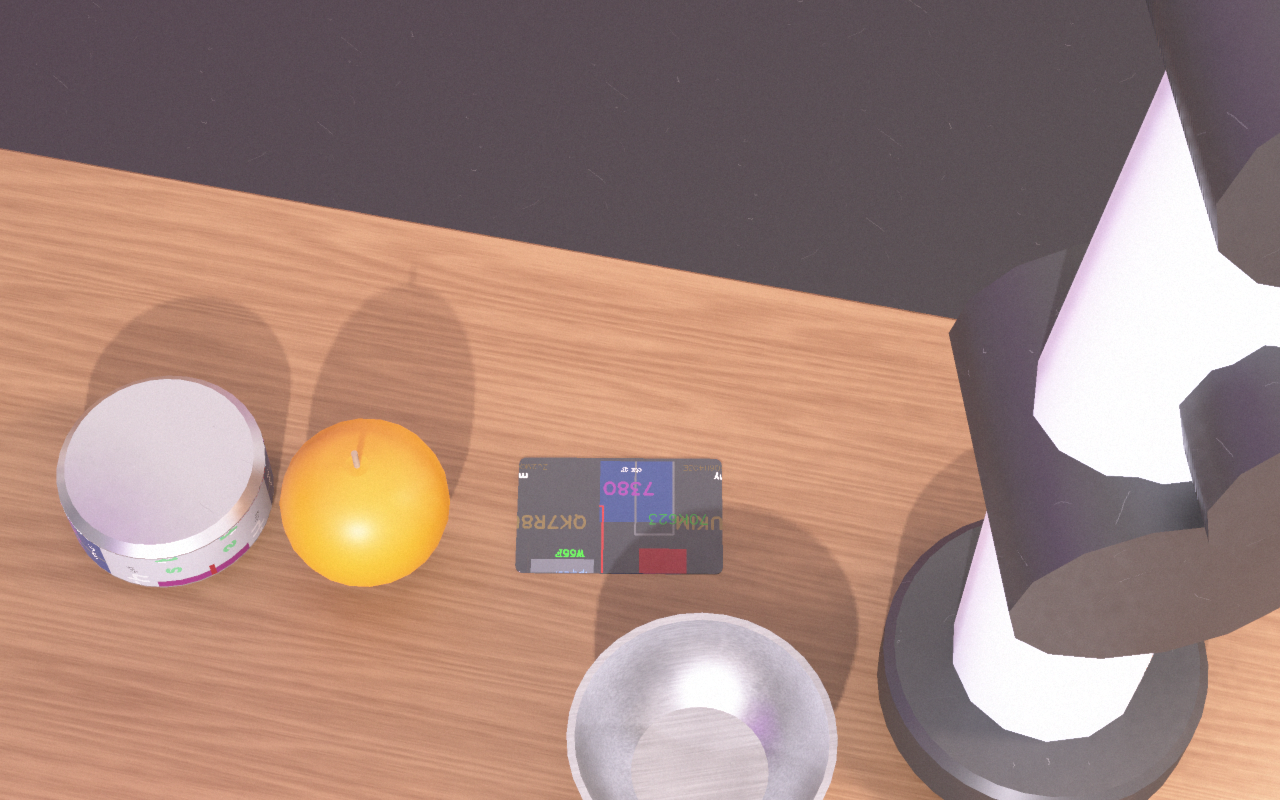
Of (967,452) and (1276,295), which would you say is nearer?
(1276,295)

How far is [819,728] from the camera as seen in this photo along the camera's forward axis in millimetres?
889

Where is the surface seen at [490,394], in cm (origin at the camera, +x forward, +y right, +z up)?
(99.8, -6.5, 0.2)

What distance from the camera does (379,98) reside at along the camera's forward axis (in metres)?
1.900

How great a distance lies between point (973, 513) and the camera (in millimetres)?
969

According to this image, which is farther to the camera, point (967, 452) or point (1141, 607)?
point (967, 452)

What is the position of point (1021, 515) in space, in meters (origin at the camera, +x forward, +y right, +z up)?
(0.723, 0.119, -0.036)

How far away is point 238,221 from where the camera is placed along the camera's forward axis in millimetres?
1042

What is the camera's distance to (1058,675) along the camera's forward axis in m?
0.830

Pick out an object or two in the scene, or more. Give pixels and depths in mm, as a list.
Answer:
- can (166, 481): 937 mm

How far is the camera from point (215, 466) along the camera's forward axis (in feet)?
3.084

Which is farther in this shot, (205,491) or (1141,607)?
(205,491)

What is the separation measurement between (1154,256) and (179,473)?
1.505 feet

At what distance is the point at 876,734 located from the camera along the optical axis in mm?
920

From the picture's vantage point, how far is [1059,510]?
0.711m

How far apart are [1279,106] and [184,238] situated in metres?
0.626

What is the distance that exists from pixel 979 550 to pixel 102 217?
443mm

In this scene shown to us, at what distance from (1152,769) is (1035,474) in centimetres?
20.6
